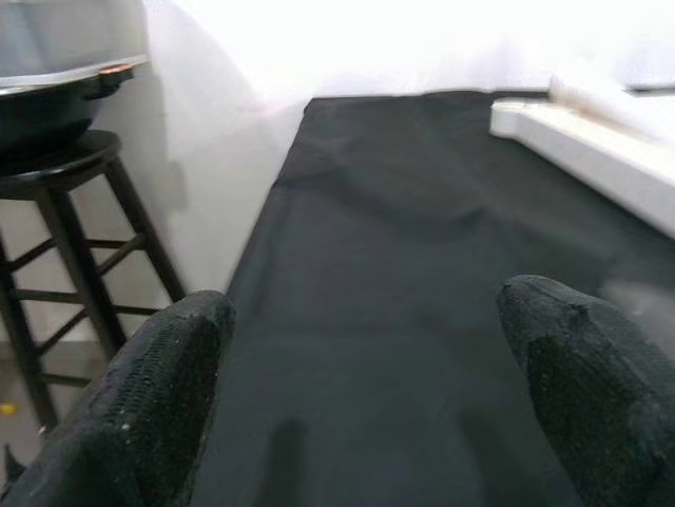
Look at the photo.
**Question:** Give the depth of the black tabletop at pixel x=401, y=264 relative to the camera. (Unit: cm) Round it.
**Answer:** 29cm

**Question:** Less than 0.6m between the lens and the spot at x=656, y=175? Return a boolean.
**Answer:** true

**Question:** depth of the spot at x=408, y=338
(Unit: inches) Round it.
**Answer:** 9in

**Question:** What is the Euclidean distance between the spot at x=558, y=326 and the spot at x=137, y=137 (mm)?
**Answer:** 968mm

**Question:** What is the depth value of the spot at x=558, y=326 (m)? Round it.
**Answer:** 0.08m

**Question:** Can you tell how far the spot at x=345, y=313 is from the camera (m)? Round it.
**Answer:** 0.26m

